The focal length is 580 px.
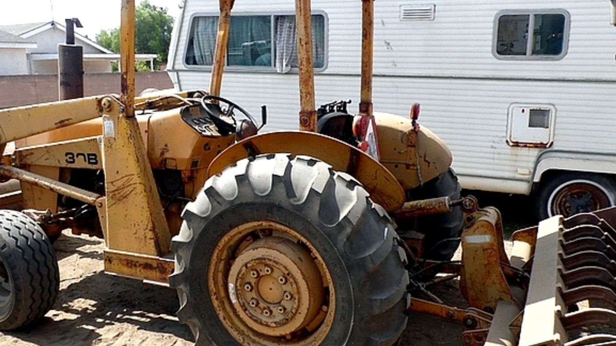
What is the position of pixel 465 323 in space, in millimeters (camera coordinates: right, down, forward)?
(821, 786, 3027)

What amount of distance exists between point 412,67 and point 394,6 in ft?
2.34

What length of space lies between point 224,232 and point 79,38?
1212 inches

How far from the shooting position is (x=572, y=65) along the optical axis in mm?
5887

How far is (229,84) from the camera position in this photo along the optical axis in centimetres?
725

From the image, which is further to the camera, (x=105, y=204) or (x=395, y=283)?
(x=105, y=204)

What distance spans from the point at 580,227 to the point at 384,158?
135cm

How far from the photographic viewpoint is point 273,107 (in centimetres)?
701

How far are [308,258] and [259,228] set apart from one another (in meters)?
0.29

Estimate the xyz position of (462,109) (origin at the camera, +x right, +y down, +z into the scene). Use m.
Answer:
(1.70, -0.71, 6.37)

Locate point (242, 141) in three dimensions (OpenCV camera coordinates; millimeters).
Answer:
(-383, -185, 3359)

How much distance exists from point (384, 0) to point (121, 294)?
423 cm

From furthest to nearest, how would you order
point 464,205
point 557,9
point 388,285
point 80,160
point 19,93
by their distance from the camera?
point 19,93
point 557,9
point 80,160
point 464,205
point 388,285

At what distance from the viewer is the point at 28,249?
3.76 m

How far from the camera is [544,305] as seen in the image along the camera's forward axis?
8.96ft

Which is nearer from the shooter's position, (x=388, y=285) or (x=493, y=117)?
(x=388, y=285)

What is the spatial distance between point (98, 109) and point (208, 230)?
4.83ft

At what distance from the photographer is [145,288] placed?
15.3 ft

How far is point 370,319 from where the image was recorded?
272 centimetres

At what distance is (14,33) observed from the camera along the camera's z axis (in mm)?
30684

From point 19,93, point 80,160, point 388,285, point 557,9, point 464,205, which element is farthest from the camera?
point 19,93

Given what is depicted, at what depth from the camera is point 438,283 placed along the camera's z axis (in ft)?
12.5

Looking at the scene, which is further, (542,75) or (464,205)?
(542,75)
